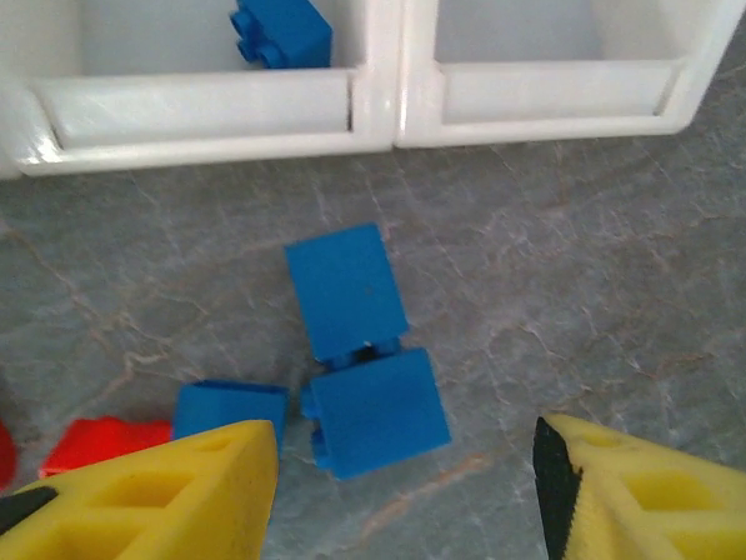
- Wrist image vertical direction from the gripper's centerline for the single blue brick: up
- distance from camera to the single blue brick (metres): 0.168
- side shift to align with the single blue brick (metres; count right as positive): -0.041
